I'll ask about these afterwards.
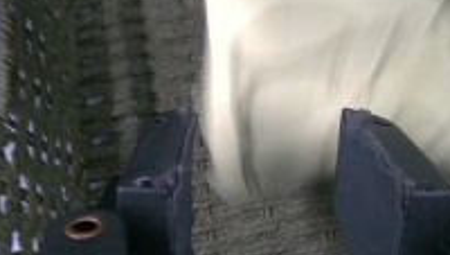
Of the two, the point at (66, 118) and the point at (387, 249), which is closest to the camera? the point at (387, 249)
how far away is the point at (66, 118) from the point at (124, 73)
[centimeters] ~4.5cm
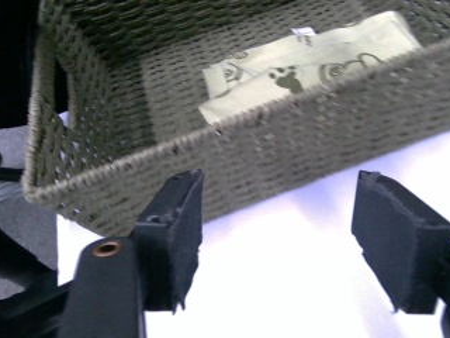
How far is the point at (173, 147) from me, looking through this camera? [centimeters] ~18.2cm
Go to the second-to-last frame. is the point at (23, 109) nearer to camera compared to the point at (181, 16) yep
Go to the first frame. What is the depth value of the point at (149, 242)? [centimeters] ~7.5cm
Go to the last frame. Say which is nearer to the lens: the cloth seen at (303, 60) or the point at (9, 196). the cloth seen at (303, 60)
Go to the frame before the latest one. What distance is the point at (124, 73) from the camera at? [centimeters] ~27.7cm
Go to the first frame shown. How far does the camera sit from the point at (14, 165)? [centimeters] ~19.2cm
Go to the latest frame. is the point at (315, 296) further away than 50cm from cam nope
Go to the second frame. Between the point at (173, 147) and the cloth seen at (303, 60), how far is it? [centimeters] ~21.7cm
